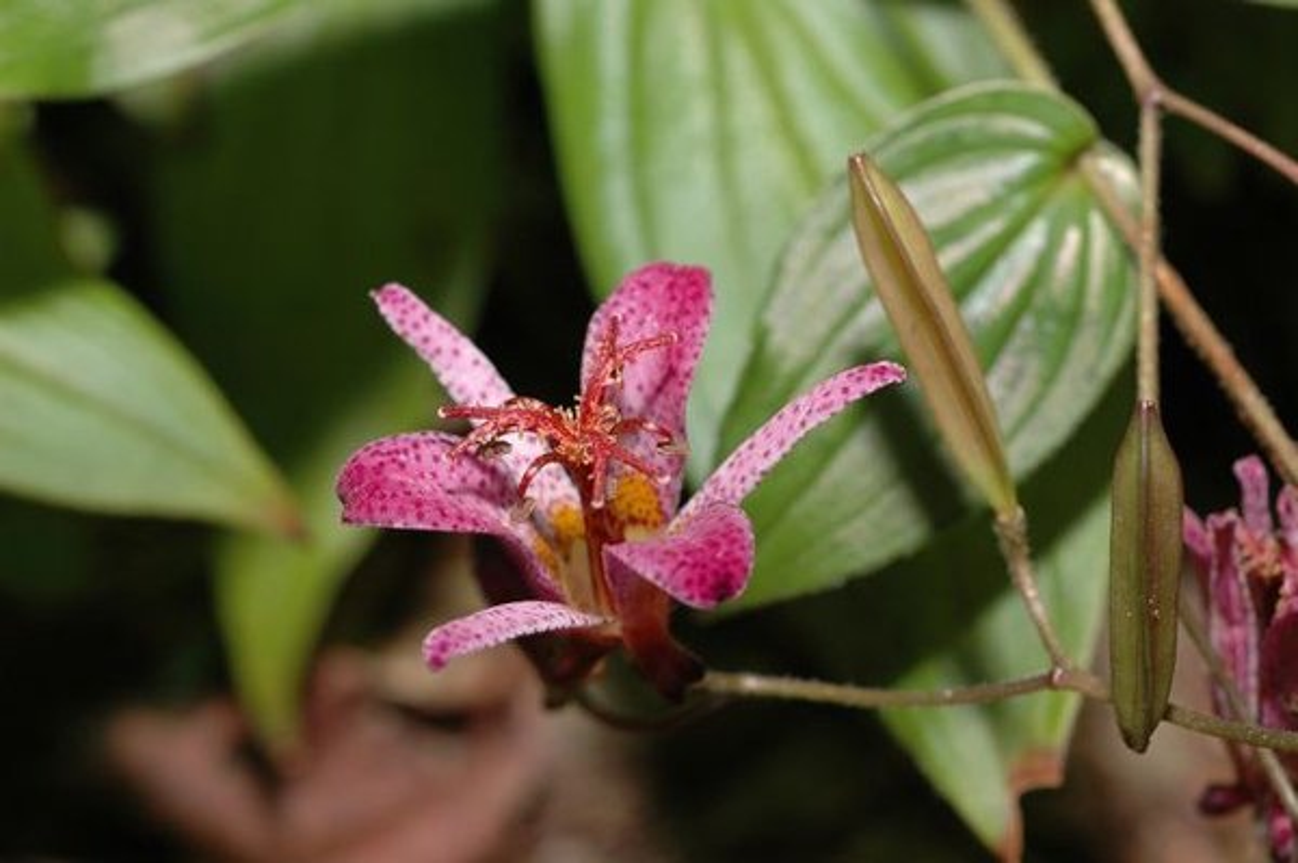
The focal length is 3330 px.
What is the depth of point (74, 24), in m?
0.265
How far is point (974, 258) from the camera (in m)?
0.262
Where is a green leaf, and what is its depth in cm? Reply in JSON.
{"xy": [1004, 301], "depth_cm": 26.1}
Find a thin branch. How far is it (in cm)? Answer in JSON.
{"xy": [866, 693], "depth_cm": 24.2}
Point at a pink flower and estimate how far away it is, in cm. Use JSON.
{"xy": [585, 485], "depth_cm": 23.8}
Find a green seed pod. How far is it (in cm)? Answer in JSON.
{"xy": [931, 327], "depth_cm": 23.5}
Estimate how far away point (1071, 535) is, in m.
0.278
